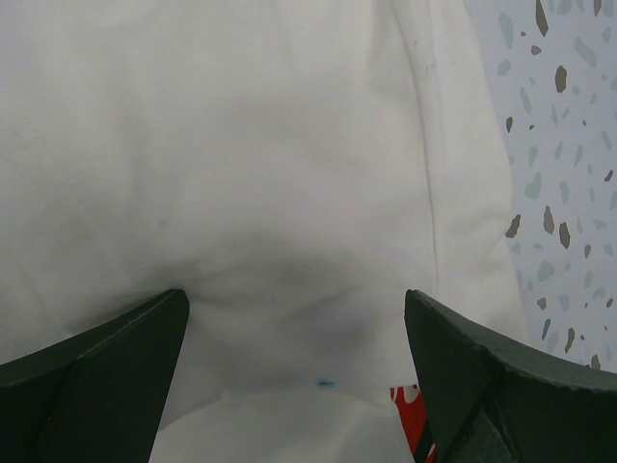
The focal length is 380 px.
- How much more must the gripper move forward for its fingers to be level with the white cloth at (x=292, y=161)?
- 0.057m
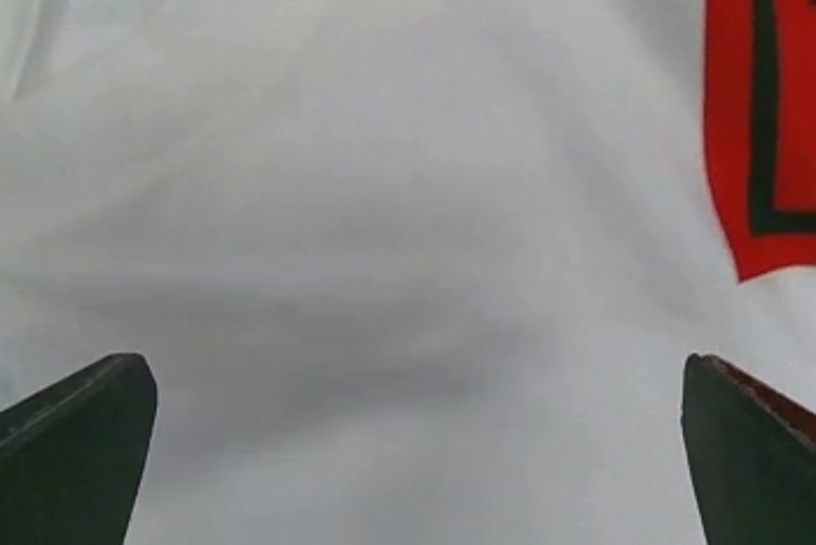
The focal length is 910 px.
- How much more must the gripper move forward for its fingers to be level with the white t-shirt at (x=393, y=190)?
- 0.056m
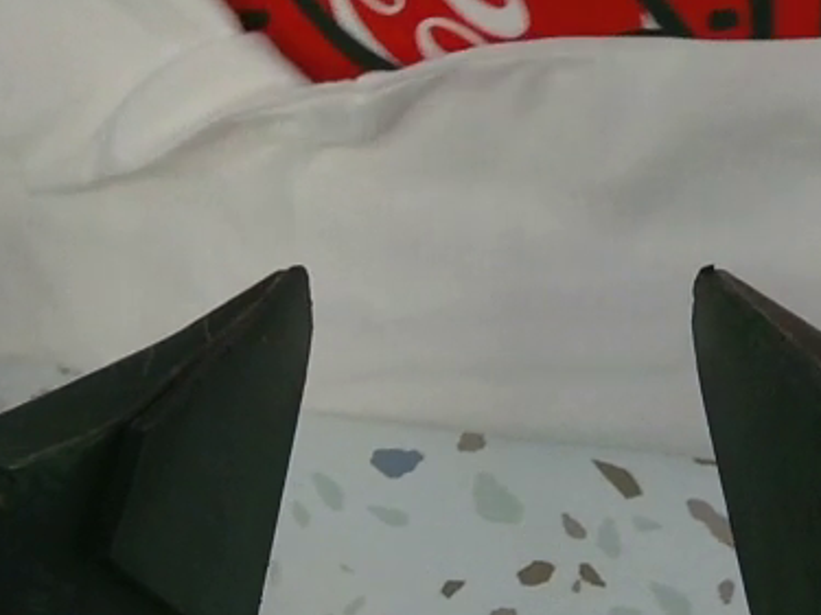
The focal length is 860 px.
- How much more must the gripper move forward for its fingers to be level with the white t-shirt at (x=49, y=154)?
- 0.131m
